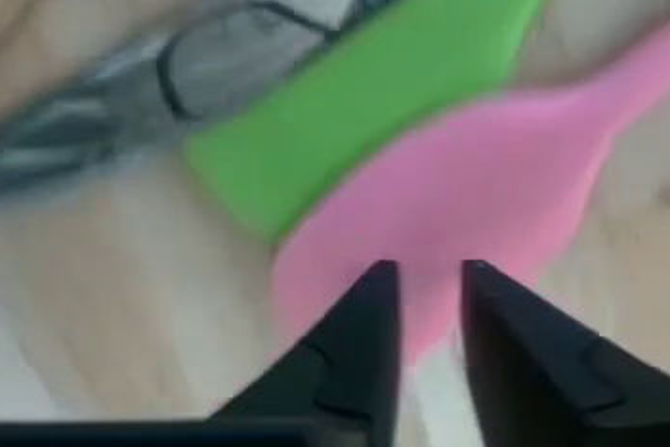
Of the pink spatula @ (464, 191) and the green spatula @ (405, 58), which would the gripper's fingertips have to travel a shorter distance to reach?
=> pink spatula
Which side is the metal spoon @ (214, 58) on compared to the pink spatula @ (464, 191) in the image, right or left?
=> left
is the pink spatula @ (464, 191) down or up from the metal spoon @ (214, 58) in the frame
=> down
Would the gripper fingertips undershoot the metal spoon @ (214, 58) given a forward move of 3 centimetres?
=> no
